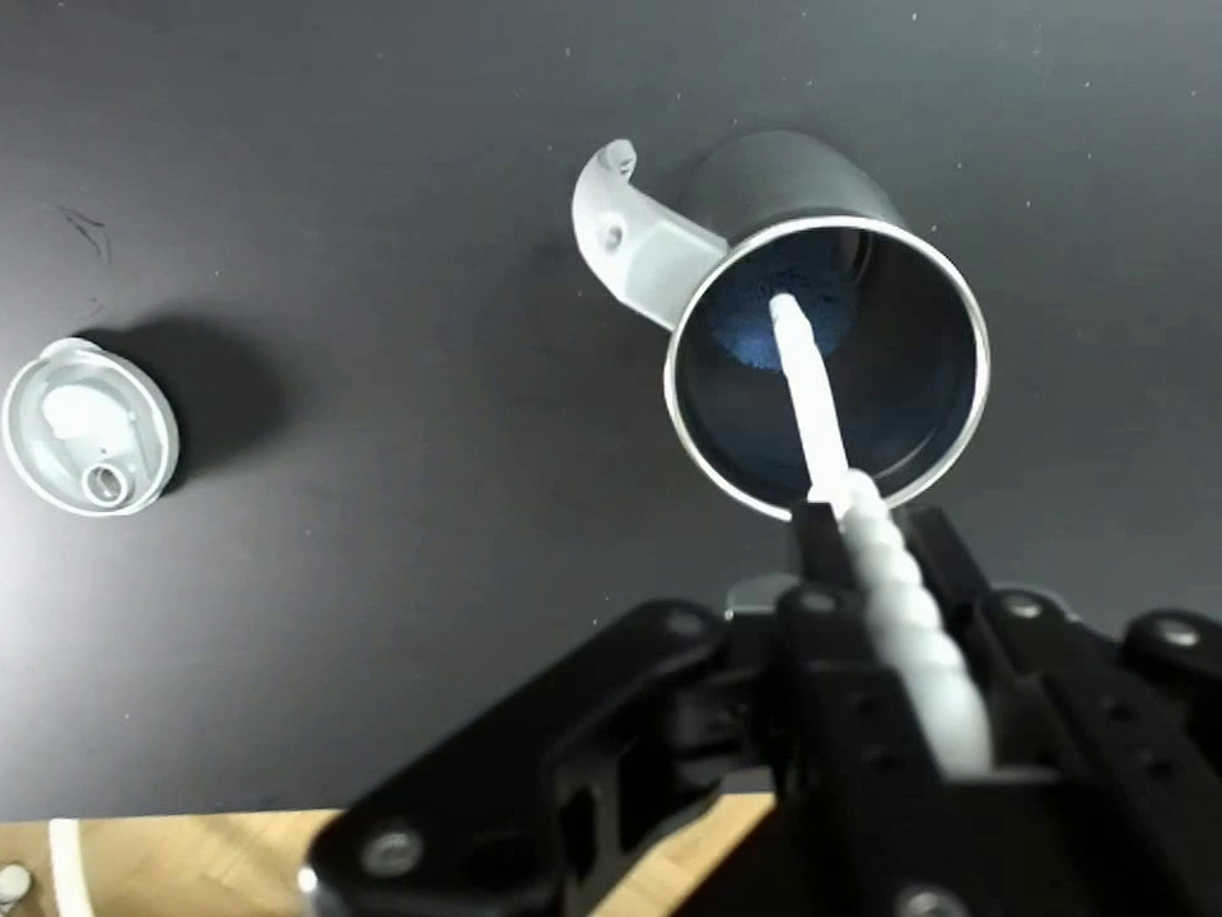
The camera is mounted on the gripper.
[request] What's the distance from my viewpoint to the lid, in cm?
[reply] 48.9
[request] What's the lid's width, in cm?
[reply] 9.4
